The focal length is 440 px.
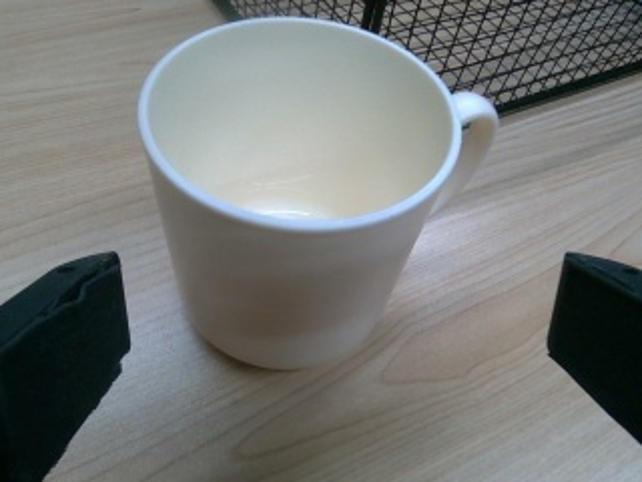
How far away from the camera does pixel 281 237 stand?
90mm

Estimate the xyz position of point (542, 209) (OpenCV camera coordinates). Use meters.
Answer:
(0.113, -0.016, 0.228)

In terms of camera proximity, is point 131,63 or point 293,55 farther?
point 131,63

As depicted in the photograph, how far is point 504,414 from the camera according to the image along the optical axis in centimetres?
16.6

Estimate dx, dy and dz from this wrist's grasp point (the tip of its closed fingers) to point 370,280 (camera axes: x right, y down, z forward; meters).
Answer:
(0.010, 0.004, 0.004)

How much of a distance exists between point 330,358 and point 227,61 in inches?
4.24

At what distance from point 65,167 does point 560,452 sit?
0.24m

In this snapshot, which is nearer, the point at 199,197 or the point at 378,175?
the point at 199,197

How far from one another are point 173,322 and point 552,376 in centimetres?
15.1

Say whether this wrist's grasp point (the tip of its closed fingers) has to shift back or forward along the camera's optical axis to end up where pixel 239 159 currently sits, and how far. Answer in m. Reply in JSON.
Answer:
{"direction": "forward", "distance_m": 0.046}

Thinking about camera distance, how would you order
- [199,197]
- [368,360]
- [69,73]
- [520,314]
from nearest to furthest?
[199,197] → [368,360] → [520,314] → [69,73]

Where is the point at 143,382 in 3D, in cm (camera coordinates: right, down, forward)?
(-6.4, 5.1, 15.2)

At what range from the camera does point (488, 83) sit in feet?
0.92

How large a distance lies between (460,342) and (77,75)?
0.807ft

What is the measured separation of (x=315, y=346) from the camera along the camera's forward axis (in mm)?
141

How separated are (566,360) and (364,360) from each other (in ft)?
0.30

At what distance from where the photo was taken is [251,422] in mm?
151

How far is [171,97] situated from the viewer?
0.391 ft

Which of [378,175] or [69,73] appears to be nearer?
[378,175]

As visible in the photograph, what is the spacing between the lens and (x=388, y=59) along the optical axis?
0.13 meters

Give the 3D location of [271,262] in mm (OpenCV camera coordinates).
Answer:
(-11, 5, 97)

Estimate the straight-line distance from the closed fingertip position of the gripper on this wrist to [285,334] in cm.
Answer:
3.0

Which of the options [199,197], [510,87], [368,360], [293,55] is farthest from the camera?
[510,87]

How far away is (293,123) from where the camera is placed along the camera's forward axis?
15.4cm

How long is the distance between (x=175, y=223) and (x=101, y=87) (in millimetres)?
178

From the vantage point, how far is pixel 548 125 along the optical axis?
0.27m

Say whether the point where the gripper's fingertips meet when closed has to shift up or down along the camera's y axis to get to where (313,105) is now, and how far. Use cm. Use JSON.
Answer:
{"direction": "up", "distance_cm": 5.3}
